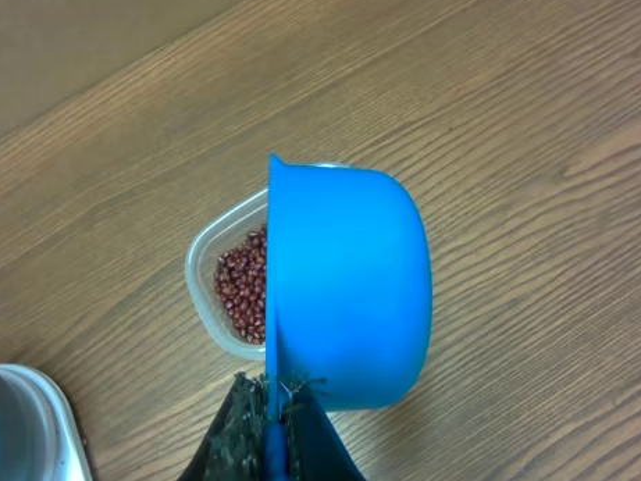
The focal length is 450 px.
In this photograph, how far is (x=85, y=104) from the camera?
0.499m

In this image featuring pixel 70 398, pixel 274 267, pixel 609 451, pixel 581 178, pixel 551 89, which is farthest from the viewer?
pixel 551 89

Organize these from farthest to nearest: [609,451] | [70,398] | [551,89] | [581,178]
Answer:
[551,89] → [581,178] → [70,398] → [609,451]

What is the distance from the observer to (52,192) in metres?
0.462

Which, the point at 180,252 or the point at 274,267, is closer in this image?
the point at 274,267

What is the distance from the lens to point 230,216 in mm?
352

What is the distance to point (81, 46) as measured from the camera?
468 mm

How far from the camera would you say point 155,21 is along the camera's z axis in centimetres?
49.4

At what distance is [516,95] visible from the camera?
449mm

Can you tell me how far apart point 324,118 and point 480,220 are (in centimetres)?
18.0

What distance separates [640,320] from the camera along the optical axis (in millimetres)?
370

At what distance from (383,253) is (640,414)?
0.344 metres

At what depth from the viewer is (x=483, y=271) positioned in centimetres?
39.3

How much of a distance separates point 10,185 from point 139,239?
0.179 metres

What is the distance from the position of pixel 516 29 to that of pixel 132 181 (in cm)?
42.6

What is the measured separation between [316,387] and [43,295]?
0.414 m

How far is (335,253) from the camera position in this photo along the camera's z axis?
0.109 m

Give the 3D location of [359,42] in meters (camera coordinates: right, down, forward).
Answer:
(0.041, -0.215, 0.491)

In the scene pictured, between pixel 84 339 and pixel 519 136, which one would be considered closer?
pixel 84 339

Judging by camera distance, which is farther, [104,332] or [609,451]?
[104,332]

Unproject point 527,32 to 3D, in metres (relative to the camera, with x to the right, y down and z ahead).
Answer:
(0.210, -0.212, 0.474)

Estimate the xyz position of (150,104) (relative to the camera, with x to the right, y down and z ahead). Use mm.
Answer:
(-190, -152, 489)

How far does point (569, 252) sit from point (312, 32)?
343mm
